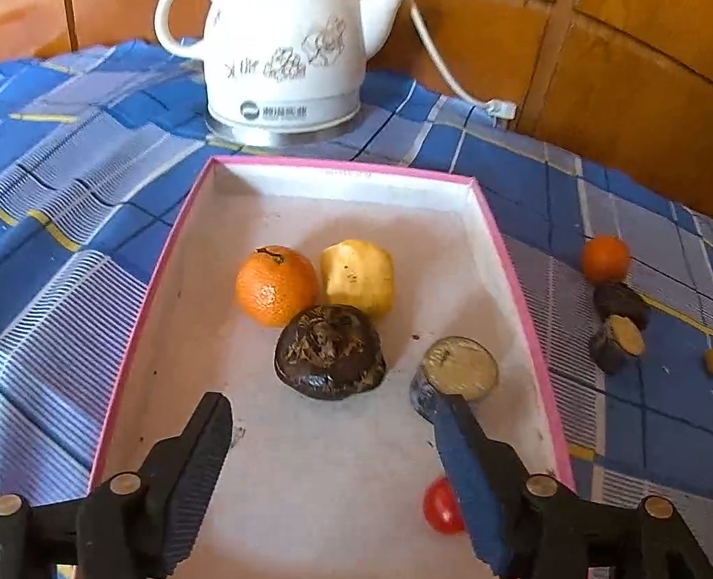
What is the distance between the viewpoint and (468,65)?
17.34 inches

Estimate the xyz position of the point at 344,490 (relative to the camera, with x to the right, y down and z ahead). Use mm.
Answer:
(-4, 85, 165)

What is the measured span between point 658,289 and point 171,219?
394 mm

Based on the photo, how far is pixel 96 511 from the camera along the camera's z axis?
59mm

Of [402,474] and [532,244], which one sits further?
[532,244]

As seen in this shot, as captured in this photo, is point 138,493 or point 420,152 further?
point 420,152

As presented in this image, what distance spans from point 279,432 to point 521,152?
377mm

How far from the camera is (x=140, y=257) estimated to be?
0.236 metres

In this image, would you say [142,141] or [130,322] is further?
[142,141]

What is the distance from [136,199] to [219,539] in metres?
0.234

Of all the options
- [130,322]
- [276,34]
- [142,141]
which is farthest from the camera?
[142,141]

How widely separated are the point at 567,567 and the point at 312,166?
0.890 ft

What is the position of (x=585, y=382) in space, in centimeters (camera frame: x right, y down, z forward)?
(14.0, 5.6, 22.6)

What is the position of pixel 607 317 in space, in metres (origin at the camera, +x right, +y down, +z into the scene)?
(0.171, 0.019, 0.251)

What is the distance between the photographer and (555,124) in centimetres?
45.3

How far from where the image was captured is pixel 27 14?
0.510m

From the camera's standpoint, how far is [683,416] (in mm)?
216

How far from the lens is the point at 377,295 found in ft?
0.702

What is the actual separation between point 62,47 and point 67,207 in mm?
612

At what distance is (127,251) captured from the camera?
0.772 feet

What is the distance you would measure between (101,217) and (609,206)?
18.10 inches

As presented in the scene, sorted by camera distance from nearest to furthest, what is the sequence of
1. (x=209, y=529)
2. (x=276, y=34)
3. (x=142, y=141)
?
(x=209, y=529)
(x=276, y=34)
(x=142, y=141)

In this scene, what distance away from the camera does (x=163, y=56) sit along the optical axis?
1.664ft
